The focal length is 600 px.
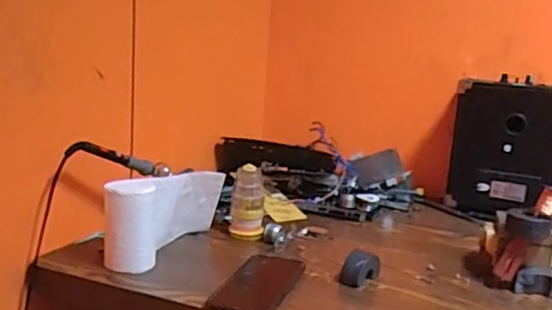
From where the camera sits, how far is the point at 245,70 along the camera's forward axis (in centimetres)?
115.4

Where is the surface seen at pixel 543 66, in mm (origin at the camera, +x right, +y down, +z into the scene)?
(469, -155, 1048)

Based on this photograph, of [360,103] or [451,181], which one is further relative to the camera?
[360,103]

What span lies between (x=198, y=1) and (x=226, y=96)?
19.0 cm

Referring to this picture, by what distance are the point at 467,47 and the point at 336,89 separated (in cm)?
25.6

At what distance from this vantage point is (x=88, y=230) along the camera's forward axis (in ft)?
2.617

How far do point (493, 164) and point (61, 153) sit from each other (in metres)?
0.706

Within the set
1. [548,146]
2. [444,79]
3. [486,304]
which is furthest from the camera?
[444,79]

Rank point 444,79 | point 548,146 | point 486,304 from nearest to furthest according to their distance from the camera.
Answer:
point 486,304
point 548,146
point 444,79

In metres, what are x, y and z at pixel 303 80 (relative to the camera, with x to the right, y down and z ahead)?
(0.054, -0.147, 1.190)

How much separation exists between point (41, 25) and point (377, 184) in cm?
63.7

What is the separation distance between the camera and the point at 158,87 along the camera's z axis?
922 millimetres

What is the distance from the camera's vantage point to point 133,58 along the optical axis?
0.850 m

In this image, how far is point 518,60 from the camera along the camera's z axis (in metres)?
1.054

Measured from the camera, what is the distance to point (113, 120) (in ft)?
2.733

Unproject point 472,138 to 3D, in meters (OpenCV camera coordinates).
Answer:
(0.342, -0.029, 1.038)

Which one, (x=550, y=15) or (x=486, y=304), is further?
(x=550, y=15)

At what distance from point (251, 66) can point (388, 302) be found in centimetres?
60.8

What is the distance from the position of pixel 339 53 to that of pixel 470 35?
0.244m

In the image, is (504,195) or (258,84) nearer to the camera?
(504,195)

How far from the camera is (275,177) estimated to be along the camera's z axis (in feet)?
3.530

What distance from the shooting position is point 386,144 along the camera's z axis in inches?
46.12

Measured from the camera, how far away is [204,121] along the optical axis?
3.482 feet
